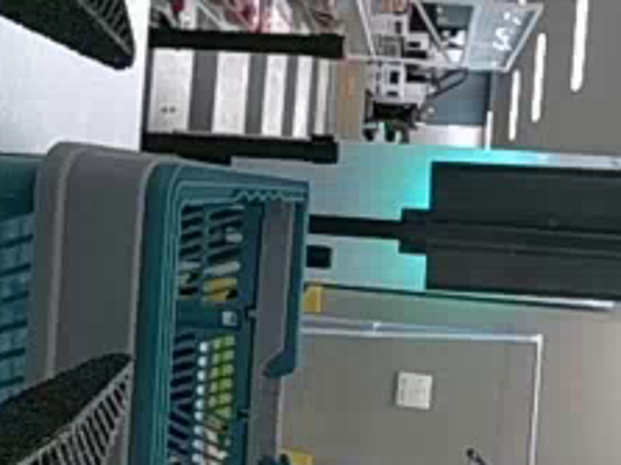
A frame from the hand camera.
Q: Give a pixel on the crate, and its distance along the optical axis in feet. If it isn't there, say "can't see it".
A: (93, 254), 0.9 ft
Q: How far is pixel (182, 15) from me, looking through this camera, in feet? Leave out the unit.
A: 7.7
